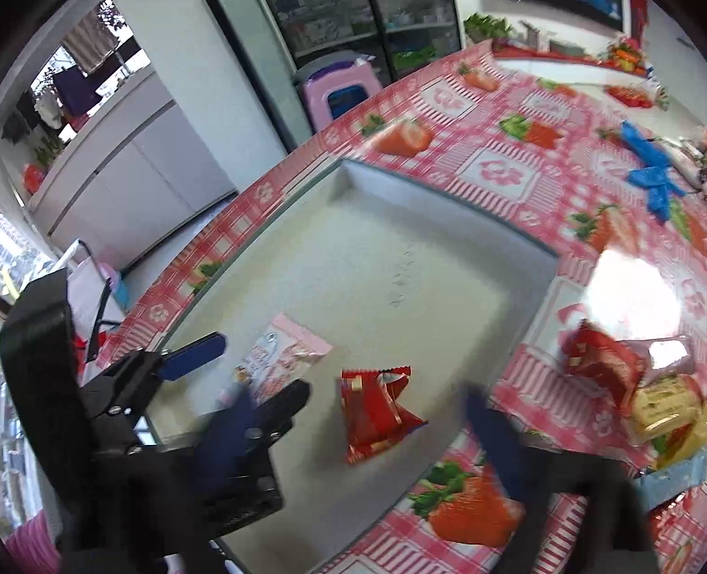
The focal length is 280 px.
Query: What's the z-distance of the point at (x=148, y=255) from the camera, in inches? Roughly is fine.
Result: 51 in
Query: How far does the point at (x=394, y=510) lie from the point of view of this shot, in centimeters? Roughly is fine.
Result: 13 cm
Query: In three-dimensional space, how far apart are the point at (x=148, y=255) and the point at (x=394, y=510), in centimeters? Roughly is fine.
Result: 171 cm
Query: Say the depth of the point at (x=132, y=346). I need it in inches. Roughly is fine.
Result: 8 in
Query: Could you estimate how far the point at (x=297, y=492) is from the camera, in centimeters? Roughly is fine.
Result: 14 cm
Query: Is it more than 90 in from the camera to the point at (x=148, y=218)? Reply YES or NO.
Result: NO
